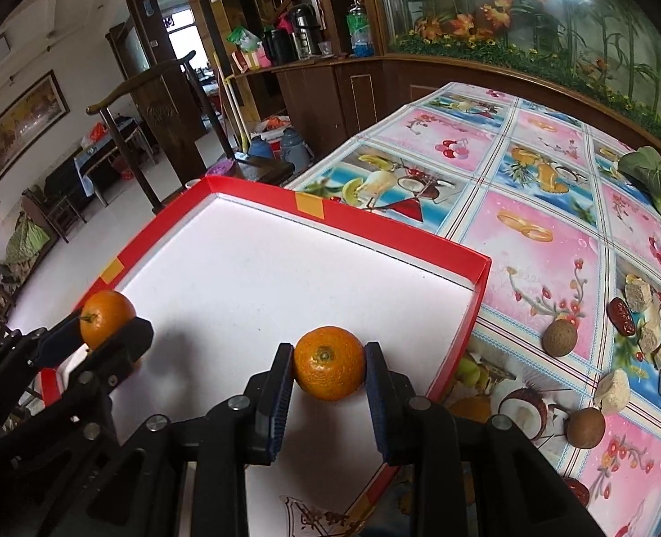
Operator: Check: the patterned table near (532, 237) nearer than 35 cm to camera? Answer in JSON.
Robot: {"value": true}
Operator: How far from the camera would you say point (346, 56) is? In centimetres, please. Answer in JSON.
Robot: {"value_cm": 112.5}
Operator: What's the depth to point (387, 409)? In centimetres, please. Answer in JSON.
Robot: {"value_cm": 7.4}
Operator: Which has the larger depth value, point (125, 150) or point (355, 217)? Answer in JSON.
Robot: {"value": "point (125, 150)"}
